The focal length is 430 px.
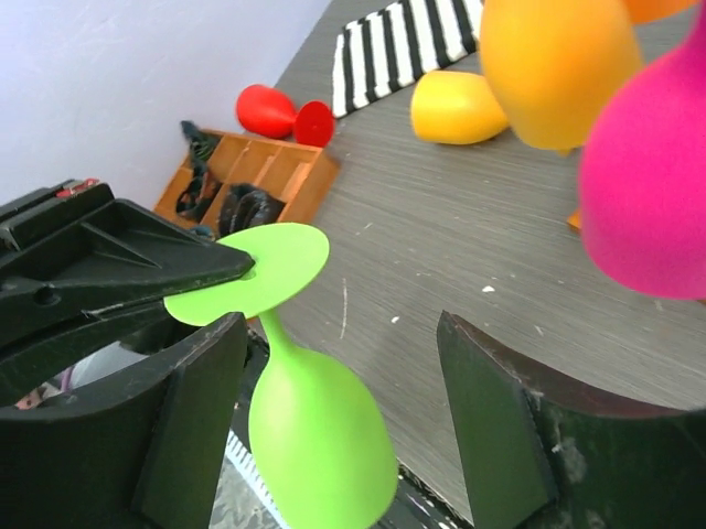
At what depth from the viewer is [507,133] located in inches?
19.71

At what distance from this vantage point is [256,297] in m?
0.172

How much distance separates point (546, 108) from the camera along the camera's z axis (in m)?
0.247

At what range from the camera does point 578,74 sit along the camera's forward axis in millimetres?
230

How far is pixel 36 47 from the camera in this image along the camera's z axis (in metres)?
0.626

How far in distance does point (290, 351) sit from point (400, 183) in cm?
38.8

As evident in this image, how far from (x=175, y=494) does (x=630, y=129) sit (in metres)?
0.182

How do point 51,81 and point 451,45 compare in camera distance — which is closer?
point 451,45

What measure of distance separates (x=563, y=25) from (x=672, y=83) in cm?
10.0

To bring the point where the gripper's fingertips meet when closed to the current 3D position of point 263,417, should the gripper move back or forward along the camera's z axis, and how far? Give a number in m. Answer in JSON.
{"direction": "forward", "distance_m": 0.071}

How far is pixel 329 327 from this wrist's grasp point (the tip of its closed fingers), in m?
0.386

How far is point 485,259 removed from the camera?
45.4 centimetres

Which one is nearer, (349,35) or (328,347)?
(328,347)

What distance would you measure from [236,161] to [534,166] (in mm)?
483

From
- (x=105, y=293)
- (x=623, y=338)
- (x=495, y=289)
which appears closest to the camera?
(x=105, y=293)

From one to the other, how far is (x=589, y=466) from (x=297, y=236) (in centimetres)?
16.2

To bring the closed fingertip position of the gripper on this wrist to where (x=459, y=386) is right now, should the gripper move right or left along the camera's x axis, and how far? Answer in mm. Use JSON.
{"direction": "right", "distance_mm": 33}

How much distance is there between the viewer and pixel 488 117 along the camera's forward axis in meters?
0.464

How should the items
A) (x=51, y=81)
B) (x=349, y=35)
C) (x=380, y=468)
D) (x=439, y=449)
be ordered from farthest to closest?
(x=349, y=35)
(x=51, y=81)
(x=439, y=449)
(x=380, y=468)

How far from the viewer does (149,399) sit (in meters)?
0.077

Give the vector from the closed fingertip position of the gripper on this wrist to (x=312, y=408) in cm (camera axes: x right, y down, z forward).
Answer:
(-1.5, 5.1, 6.6)

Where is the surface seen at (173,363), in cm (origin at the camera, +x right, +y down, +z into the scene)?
(-3.9, 2.1, 9.6)

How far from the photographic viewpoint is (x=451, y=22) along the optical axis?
614 millimetres

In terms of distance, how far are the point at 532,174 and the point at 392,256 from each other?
17.9cm

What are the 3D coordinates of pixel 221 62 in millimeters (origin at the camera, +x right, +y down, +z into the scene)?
(-234, -386, 800)

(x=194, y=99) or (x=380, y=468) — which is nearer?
(x=380, y=468)

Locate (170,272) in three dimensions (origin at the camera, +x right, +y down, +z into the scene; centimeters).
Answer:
(-7.7, 0.1, 18.7)
